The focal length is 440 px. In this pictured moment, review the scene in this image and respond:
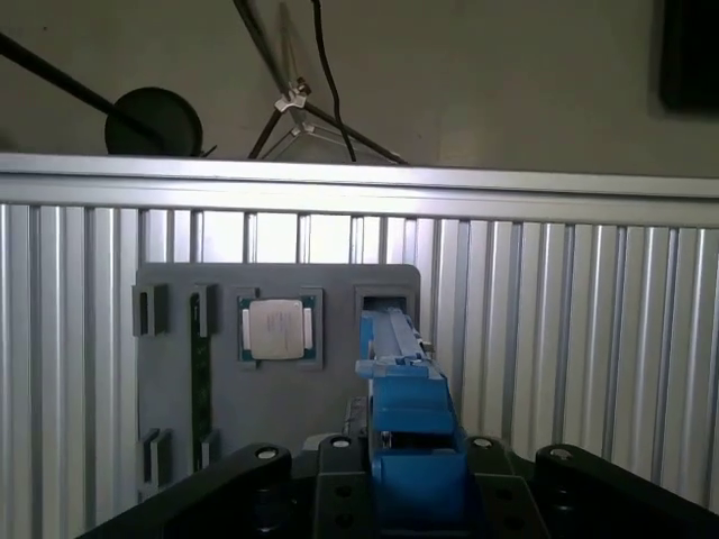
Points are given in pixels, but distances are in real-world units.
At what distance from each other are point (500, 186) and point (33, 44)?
1.332 meters

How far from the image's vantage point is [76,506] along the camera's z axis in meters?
0.333

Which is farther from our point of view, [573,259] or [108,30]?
[108,30]

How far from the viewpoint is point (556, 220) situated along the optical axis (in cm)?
33.1

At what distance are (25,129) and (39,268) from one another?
1090mm

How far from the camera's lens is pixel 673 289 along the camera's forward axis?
0.335 meters

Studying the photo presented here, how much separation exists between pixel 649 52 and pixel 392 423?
143.5 cm

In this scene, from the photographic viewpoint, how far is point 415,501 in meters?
0.094

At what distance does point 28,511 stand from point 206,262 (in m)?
0.236

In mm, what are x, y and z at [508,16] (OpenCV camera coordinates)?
(382, -667, 1135)

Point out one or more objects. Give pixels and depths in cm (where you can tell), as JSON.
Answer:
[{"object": "small square silver chip", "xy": [275, 330], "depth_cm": 31.0}, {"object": "disk", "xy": [399, 359]}]

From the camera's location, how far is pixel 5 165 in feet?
1.043

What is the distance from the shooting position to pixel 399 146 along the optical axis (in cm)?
114.2

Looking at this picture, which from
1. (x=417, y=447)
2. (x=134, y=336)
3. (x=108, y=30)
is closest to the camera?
(x=417, y=447)

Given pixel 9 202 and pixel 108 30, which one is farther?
pixel 108 30

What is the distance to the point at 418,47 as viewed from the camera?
112.9 cm

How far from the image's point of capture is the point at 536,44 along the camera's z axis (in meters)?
1.142

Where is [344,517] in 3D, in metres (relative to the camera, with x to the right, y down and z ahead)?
(-0.003, 0.042, 0.074)
